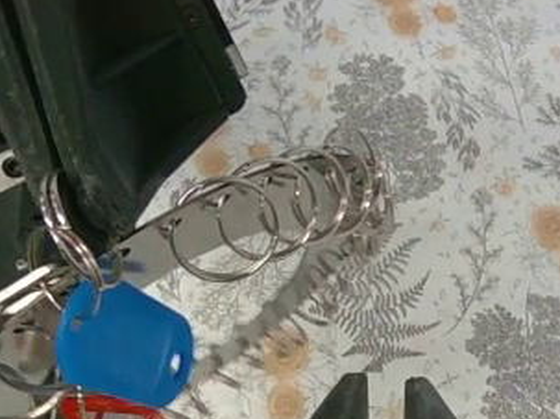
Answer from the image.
Q1. Which one is less deep in the scene, the point at (213, 414) or the point at (80, 209)? Tell me briefly.
A1. The point at (80, 209).

Q2. Which is closest to the camera between the point at (435, 226) and the point at (50, 174)? Tell me briefly.
A2. The point at (50, 174) is nearer.

Q3. depth of the point at (93, 152)
Measure in centimeters. Tell me briefly.
A3. 13.8 centimetres or so.

